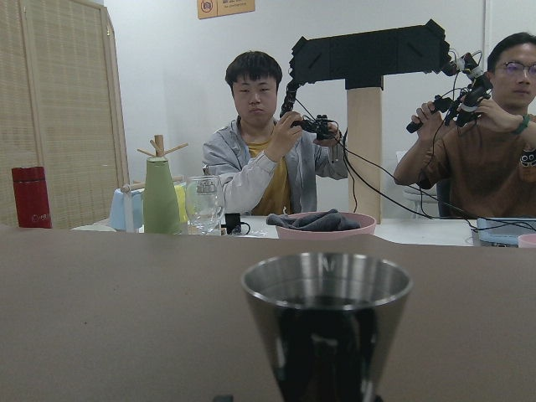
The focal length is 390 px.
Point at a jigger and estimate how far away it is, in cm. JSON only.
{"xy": [327, 309], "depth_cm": 8.8}
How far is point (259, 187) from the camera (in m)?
1.234
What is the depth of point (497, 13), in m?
2.046
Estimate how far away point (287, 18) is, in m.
2.359
